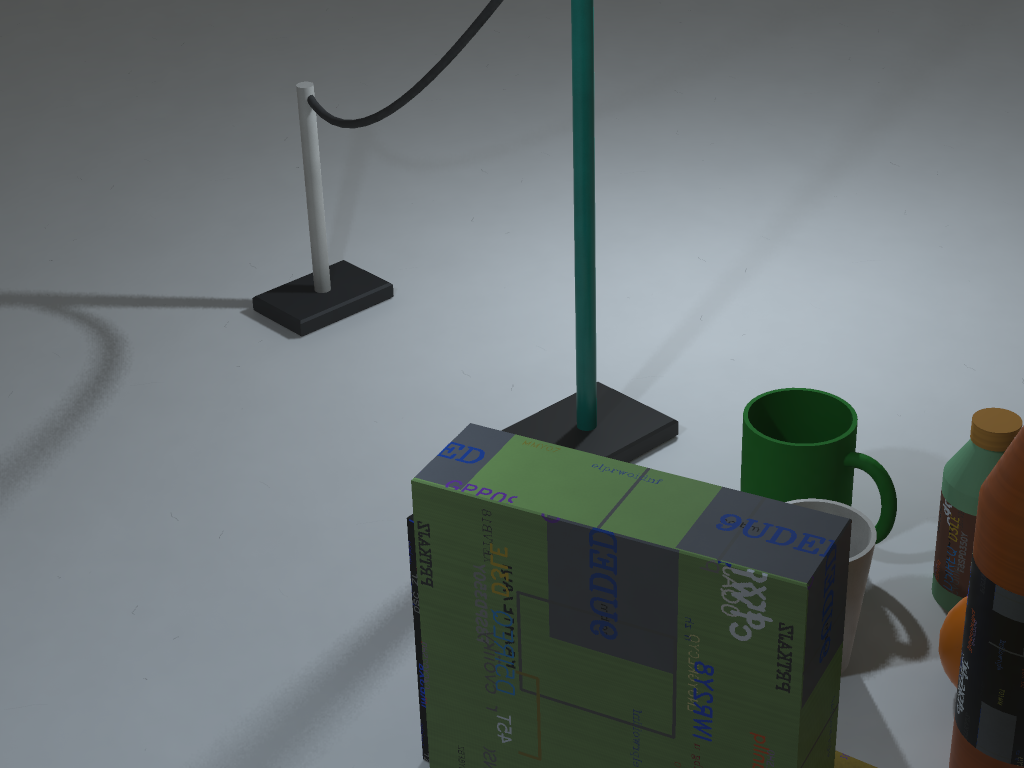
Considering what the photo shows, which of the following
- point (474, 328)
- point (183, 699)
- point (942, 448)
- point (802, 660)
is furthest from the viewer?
point (474, 328)

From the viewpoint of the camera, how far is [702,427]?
1422mm

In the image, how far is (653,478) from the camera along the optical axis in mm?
859

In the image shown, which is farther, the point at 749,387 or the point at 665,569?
the point at 749,387

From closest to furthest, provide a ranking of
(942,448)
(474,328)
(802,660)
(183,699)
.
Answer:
(802,660)
(183,699)
(942,448)
(474,328)

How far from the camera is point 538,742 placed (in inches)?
35.61

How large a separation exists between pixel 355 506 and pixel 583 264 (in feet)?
0.760

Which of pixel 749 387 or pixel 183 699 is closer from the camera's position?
pixel 183 699

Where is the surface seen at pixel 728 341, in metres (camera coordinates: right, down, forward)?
(0.173, -0.034, 1.535)

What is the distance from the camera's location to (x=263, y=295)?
159.4cm

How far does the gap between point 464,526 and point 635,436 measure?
1.755 feet

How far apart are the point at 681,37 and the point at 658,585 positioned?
1.405 metres

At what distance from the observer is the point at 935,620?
121.3cm

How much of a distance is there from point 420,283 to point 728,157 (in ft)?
1.246

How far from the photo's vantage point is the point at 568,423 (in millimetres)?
1404

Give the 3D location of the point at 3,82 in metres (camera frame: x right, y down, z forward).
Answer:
(-0.550, -0.326, 2.081)

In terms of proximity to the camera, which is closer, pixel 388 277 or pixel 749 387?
pixel 749 387

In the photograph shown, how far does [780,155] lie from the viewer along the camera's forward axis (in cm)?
185.1

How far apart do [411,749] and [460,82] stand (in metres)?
1.064

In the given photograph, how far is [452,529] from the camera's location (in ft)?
2.845

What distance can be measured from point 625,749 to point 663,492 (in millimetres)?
124

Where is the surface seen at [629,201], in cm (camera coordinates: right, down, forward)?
(10.8, -16.8, 177.0)

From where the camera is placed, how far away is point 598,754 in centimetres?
88.9
